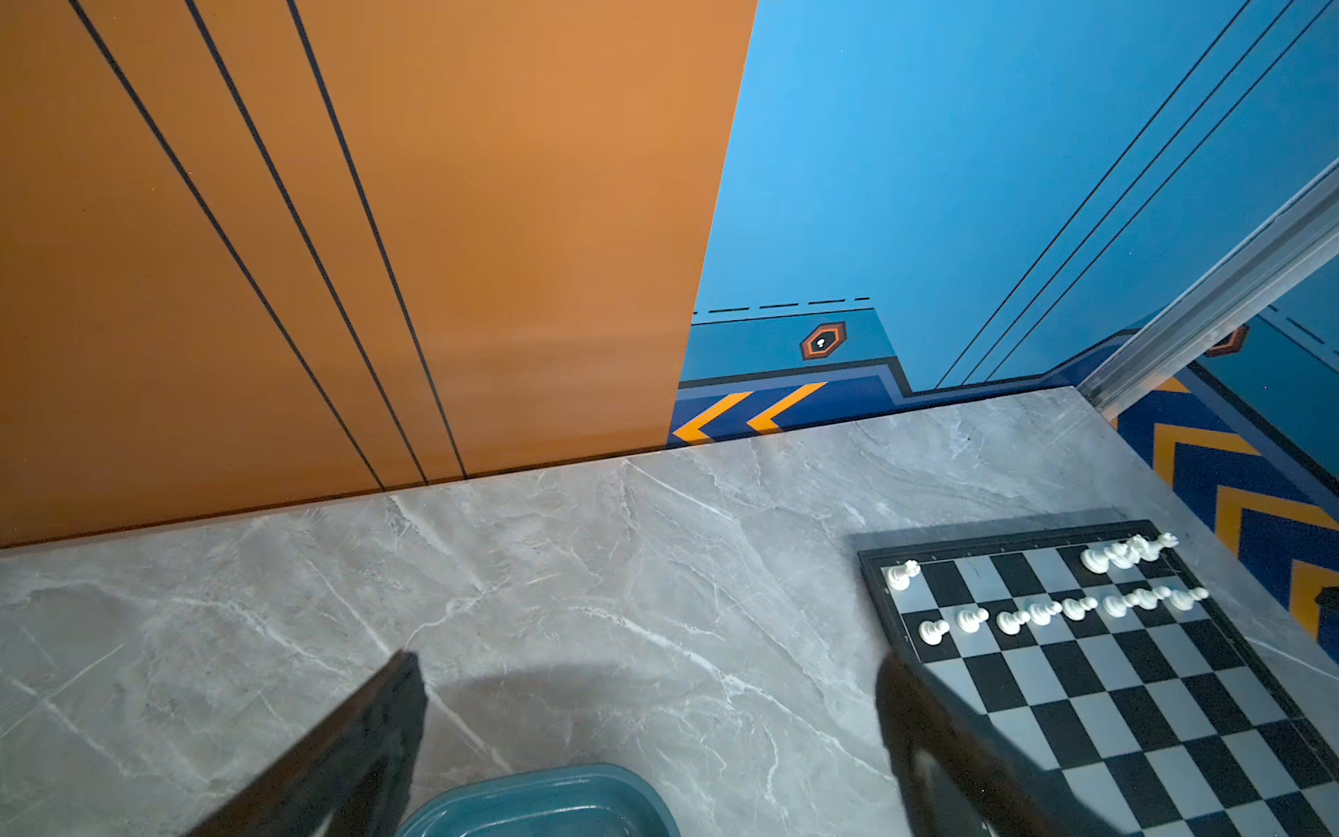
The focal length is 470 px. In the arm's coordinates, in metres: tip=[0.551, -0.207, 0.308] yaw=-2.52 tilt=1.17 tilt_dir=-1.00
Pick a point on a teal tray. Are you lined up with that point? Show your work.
Teal tray: pixel (593, 800)
Spot straight below the gripper: (600, 782)
Offset right in the image: about -0.003 m
Offset up in the image: about -0.005 m
Image right, in the arm's axes = (cos(yaw), sin(yaw)) = (cos(-2.52), sin(-2.52)) = (-0.813, -0.582)
Image up, in the arm's axes = (-sin(yaw), cos(yaw)) = (0.582, -0.813)
Move = offset right * image right + offset up * image up = -0.003 * (-0.813, -0.582) + (-0.005) * (0.582, -0.813) = (0.000, 0.006) m
Target = tip + move = (0.551, -0.207) + (0.000, 0.006) = (0.551, -0.201) m
Length of the move = sqrt(0.000^2 + 0.006^2) = 0.006 m
Lined up (within 0.02 m)? 0.006 < 0.02, so yes
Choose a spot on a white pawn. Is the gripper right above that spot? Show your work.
White pawn: pixel (932, 629)
Spot straight below the gripper: (600, 782)
Offset right in the image: about 0.256 m
Offset up in the image: about 0.092 m
Image right, in the arm's axes = (cos(yaw), sin(yaw)) = (cos(-2.52), sin(-2.52)) = (-0.813, -0.582)
Image up, in the arm's axes = (-sin(yaw), cos(yaw)) = (0.582, -0.813)
Move = offset right * image right + offset up * image up = 0.256 * (-0.813, -0.582) + 0.092 * (0.582, -0.813) = (-0.155, -0.224) m
Target = tip + move = (0.551, -0.207) + (-0.155, -0.224) = (0.396, -0.431) m
Length of the move = sqrt((-0.155)^2 + (-0.224)^2) = 0.272 m
Lined up (within 0.02 m)? 0.272 >= 0.02, so no
